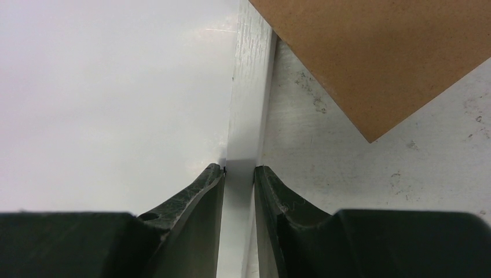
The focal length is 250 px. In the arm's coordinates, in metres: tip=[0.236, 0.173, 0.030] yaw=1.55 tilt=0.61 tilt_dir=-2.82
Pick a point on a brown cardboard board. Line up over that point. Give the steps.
Brown cardboard board: at (385, 51)
Spot straight below the gripper: (241, 165)
Error right in the image ≈ 0.068 m
Error up in the image ≈ 0.066 m
Image right, in the arm's axes = (cos(yaw), sin(yaw)) = (cos(1.55), sin(1.55)) = (0.021, 1.000)
Image up, in the arm's axes = (-sin(yaw), cos(yaw)) = (-1.000, 0.021)
Move = error right × image right + error up × image up = 0.068 × (0.021, 1.000) + 0.066 × (-1.000, 0.021) = (-0.065, 0.069) m
Target = tip + move = (0.236, 0.173) + (-0.065, 0.069) = (0.171, 0.242) m
Length of the move = √((-0.065)² + 0.069²) = 0.095 m
Lined up to begin with (within 0.02 m)? 0.095 ≥ 0.02, so no
